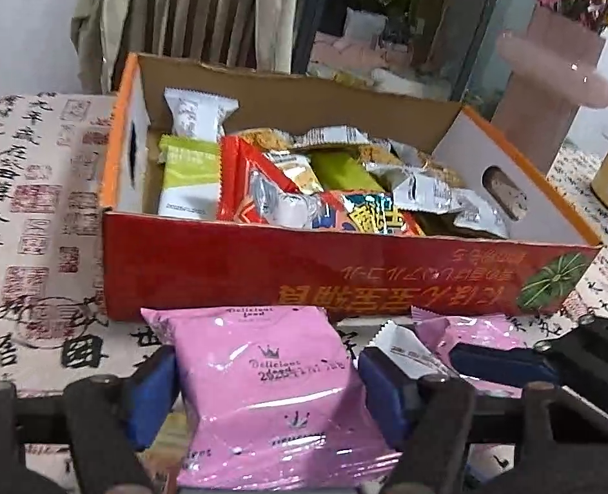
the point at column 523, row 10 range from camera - 208.0 cm.
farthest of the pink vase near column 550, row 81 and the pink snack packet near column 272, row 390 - The pink vase.
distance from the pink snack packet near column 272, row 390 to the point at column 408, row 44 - 385.1 cm.
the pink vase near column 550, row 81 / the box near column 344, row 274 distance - 34.4 cm.
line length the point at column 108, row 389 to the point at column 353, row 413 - 7.2 cm.
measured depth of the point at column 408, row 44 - 351.6 cm.
